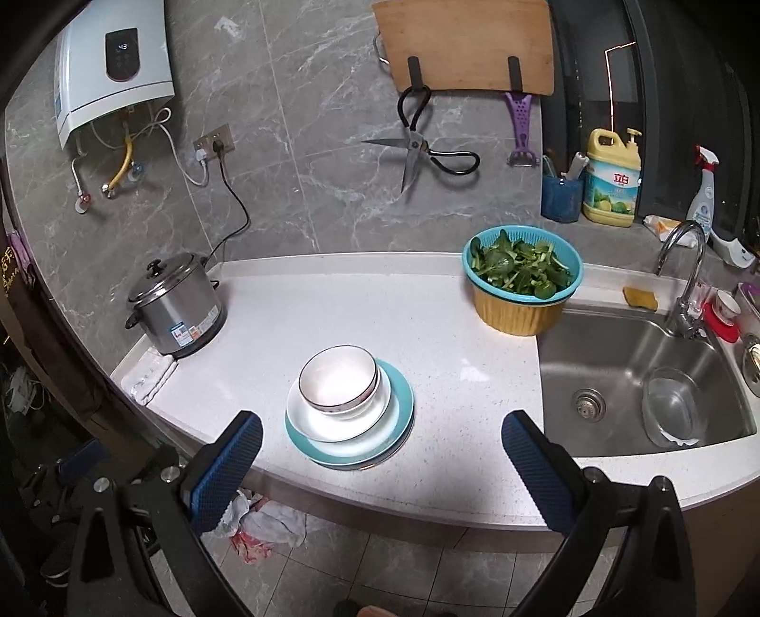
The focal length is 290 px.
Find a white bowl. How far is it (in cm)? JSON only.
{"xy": [338, 378], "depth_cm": 40.5}
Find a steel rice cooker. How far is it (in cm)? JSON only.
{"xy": [175, 303], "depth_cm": 58.5}
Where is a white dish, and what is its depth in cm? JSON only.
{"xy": [315, 425], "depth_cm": 38.8}
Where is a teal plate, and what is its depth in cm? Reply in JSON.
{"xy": [399, 386], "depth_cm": 46.9}
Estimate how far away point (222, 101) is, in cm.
54.4
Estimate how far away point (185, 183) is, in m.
0.76
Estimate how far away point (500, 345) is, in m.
0.55
